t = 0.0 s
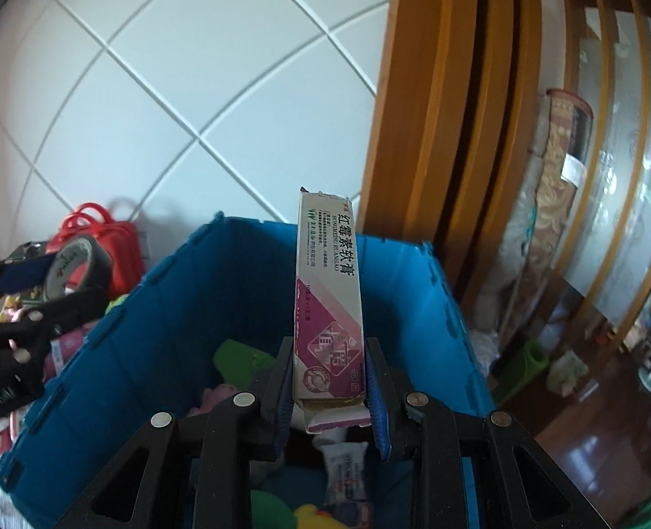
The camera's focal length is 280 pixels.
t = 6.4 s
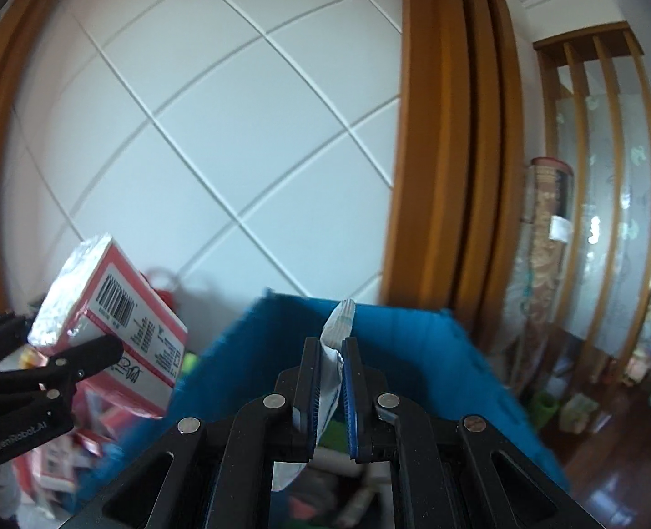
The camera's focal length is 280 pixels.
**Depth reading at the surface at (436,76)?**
0.651 m

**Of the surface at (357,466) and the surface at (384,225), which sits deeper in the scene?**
the surface at (384,225)

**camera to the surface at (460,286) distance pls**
0.808 m

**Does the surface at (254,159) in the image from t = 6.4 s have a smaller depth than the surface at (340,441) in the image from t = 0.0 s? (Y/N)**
N

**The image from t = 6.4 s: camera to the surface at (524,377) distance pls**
0.932 m

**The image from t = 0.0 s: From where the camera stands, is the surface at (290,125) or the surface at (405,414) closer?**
the surface at (405,414)

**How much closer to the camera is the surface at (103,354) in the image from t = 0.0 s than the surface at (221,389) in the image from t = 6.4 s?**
0.109 m

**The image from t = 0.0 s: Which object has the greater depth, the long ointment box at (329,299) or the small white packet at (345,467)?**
the small white packet

